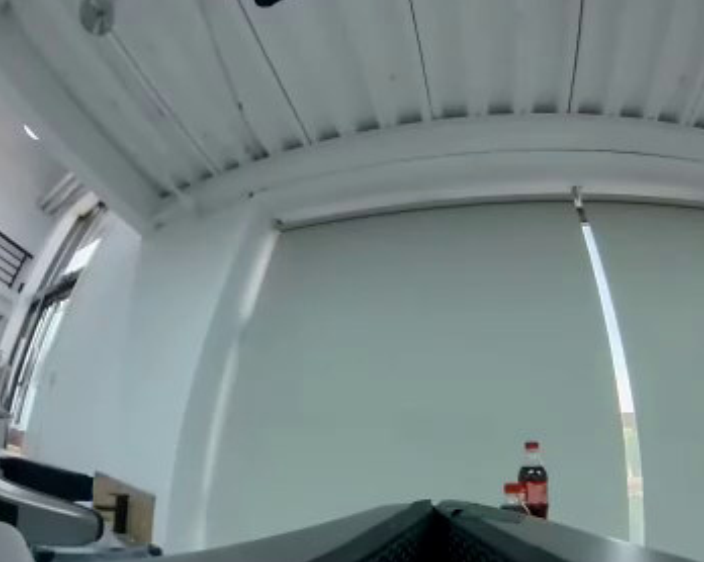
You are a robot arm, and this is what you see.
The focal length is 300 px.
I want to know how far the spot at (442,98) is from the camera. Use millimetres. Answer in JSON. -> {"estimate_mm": 1465}
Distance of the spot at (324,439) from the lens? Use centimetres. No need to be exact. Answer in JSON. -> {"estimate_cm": 109}
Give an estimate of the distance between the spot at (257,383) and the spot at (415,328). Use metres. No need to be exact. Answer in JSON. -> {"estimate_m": 0.76}
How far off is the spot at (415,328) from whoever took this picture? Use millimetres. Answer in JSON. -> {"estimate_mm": 1214}
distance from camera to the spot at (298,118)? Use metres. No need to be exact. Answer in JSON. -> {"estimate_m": 1.71}
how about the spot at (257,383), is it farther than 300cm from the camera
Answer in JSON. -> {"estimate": false}
